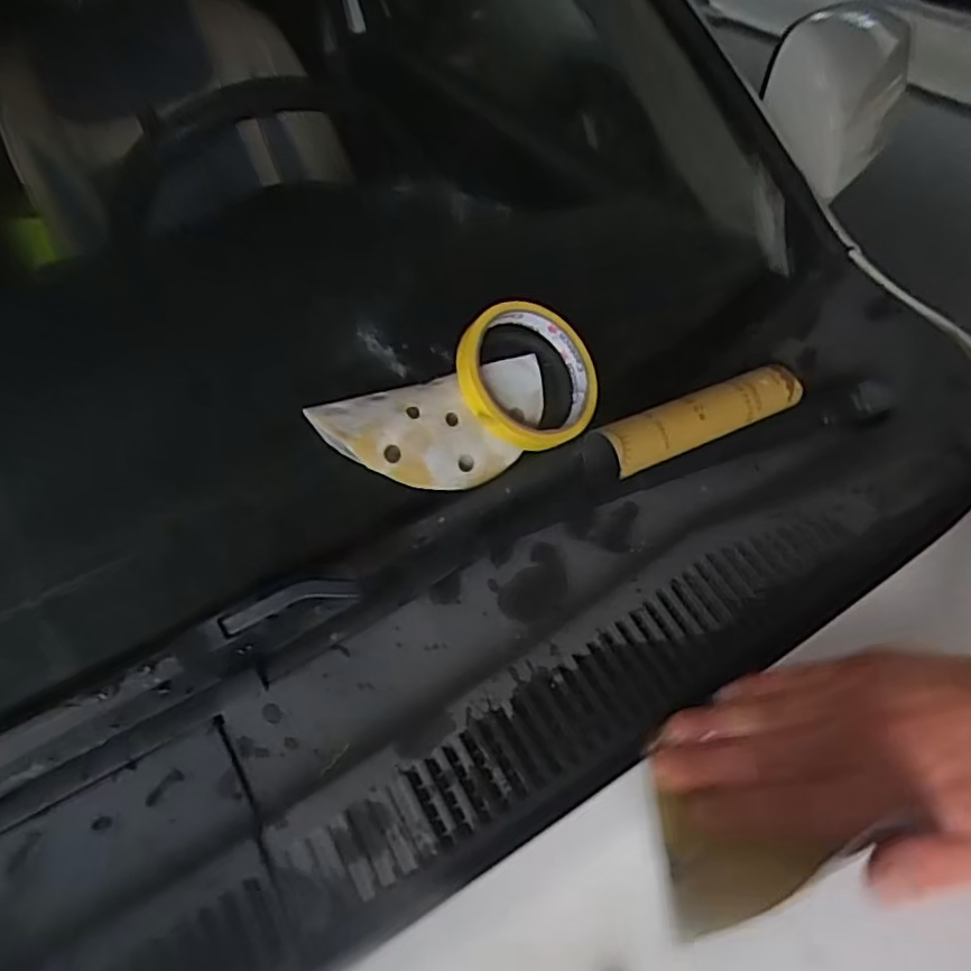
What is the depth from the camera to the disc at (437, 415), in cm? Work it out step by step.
Edge pixels: (312, 427), (540, 371)
Actual span parallel to the image plane: about 13.6 cm
Apparent span = sqrt((540 - 312)^2 + (427 - 371)^2) = 235 px
Focal length: about 710 px
Distance from the camera = focal length * actual span / apparent span = 710 * 13.6 / 235 = 41.1 cm
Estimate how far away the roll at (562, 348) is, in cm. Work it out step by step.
Edge pixels: (526, 301), (526, 451)
Actual span parallel to the image plane: about 9.0 cm
Apparent span = 451 - 301 = 150 px
Distance from the camera = focal length * actual span / apparent span = 710 * 9.0 / 150 = 42.6 cm
